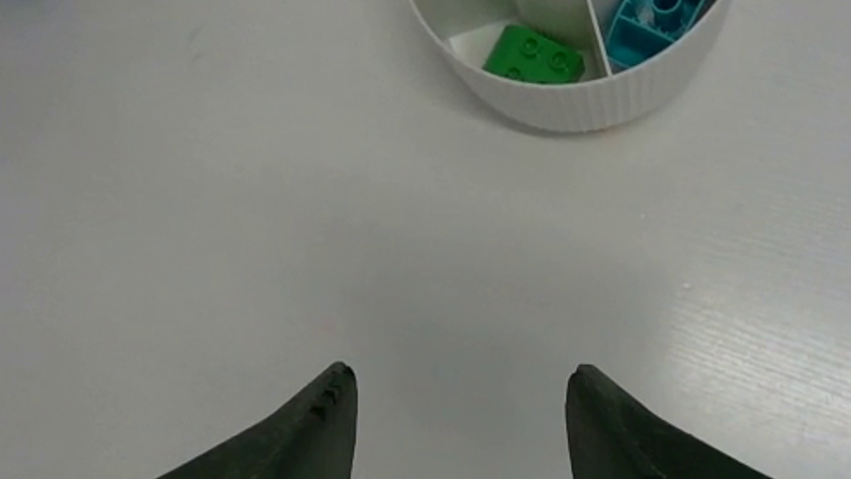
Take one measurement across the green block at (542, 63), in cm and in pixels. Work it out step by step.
Physical size ≈ 4.3 cm
Endpoints: (496, 45), (576, 77)
Size in the image = √((576 − 496)² + (77 − 45)²) = 86 px
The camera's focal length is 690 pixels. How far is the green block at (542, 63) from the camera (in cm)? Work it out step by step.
Distance = focal length × physical size / size in the image = 690 × 4.3 / 86 = 34.5 cm
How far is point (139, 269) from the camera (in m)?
0.422
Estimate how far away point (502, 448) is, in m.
0.360
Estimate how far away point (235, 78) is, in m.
0.417
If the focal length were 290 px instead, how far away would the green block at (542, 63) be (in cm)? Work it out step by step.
Distance = focal length × physical size / size in the image = 290 × 4.3 / 86 = 14.5 cm
